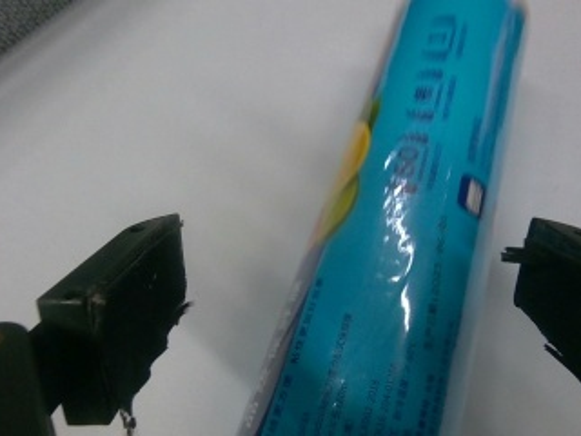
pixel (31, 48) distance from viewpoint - 22.8 cm
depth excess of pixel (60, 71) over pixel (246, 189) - 3.6 cm
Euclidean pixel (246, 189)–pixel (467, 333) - 11.3 cm
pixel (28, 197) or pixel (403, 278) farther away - Pixel (28, 197)
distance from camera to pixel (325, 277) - 11.1 cm
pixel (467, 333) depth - 10.5 cm
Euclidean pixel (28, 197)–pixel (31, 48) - 9.7 cm
